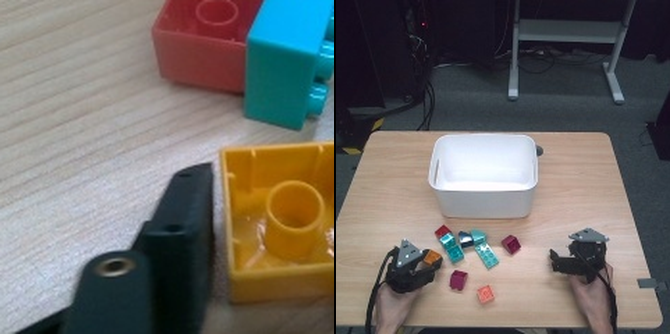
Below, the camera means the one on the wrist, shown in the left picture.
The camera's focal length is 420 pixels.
When you look at this photo, can you tell me which of the two, the orange brick @ (298, 233) or the spot at pixel (123, 3), is positioned farther away from the camera that took it? -> the spot at pixel (123, 3)
Identify the one closer to the camera: the spot at pixel (150, 123) or the spot at pixel (267, 242). -> the spot at pixel (267, 242)
is the spot at pixel (252, 104) closer than 20 cm to the camera
Answer yes or no. -> yes
Could you estimate how far the spot at pixel (158, 170) is from the camera? Answer in centimetres. -> 12.4 cm
Not the pixel distance, the real one: how far is the spot at pixel (150, 123) from the spot at pixel (267, 242)? Answer in centimetres. -> 6.1 cm
the camera and the spot at pixel (162, 135) more than 20 cm apart? Answer yes or no. -> no
Estimate how far the orange brick @ (298, 233) lies from the spot at pixel (162, 135) in the physical scene. Answer in centimetres. -> 6.2 cm
What's the depth to the spot at pixel (41, 206)? Answer in centimetres. -> 12.2 cm
